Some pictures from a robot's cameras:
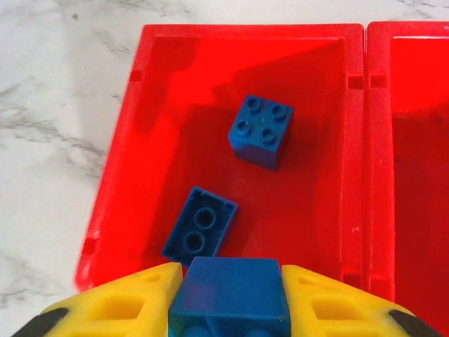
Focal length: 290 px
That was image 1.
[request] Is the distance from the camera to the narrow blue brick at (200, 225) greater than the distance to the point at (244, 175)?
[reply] no
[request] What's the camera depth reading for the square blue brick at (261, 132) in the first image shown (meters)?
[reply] 0.173
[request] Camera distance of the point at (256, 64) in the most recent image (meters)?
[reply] 0.173
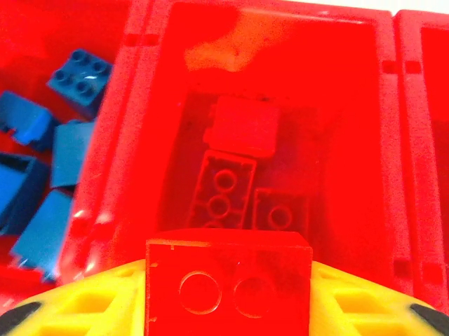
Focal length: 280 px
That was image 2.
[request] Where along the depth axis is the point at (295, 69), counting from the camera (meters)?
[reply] 0.166
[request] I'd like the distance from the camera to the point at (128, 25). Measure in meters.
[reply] 0.132
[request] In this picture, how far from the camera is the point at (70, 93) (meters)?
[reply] 0.163
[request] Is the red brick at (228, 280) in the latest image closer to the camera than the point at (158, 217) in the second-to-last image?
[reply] yes
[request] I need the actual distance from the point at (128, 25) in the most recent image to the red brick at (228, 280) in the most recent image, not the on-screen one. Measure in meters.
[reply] 0.124
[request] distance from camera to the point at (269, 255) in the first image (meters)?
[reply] 0.190
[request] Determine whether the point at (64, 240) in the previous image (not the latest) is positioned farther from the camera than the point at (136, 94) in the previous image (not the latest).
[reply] yes
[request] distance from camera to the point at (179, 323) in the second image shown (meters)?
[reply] 0.077
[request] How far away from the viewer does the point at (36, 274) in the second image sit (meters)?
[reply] 0.153
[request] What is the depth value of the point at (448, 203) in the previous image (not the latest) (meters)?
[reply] 0.179
